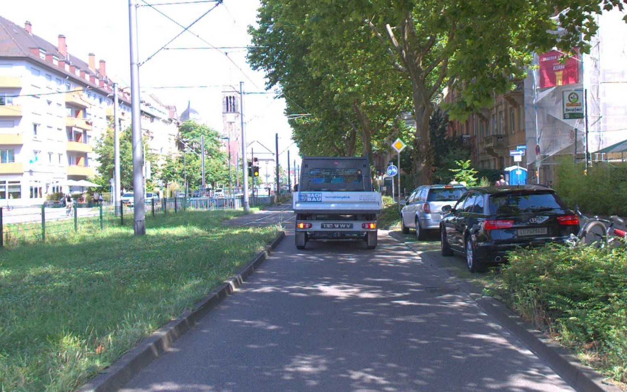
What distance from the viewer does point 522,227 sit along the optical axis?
1070 centimetres

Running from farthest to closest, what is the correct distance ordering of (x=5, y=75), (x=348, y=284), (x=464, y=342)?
(x=5, y=75) > (x=348, y=284) > (x=464, y=342)

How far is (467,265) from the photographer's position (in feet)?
41.7

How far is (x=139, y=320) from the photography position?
23.6ft

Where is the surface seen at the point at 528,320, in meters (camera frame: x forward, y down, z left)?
(6.94, 1.25, -2.27)

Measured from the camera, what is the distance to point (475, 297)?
940cm

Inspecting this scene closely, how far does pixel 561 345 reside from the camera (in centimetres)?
585

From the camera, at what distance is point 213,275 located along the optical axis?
1108cm

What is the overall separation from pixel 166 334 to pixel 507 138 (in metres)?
50.8

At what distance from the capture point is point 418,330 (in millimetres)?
7094

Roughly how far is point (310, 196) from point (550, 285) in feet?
28.6

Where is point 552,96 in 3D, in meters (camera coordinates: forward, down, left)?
(42.67, -6.25, -15.69)

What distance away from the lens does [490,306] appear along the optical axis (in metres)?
8.33

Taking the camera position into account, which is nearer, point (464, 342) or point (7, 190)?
point (464, 342)

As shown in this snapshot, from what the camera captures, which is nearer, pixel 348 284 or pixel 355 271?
pixel 348 284

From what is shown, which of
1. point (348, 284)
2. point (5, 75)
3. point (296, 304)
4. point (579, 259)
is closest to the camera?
point (579, 259)

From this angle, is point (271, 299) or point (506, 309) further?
point (271, 299)

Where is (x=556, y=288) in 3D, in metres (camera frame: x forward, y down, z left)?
(6.70, 0.90, -2.49)

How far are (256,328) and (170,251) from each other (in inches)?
354

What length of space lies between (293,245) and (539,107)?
28.1m

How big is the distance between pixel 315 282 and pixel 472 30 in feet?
15.4

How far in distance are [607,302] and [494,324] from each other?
5.08 ft

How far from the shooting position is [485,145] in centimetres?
5651
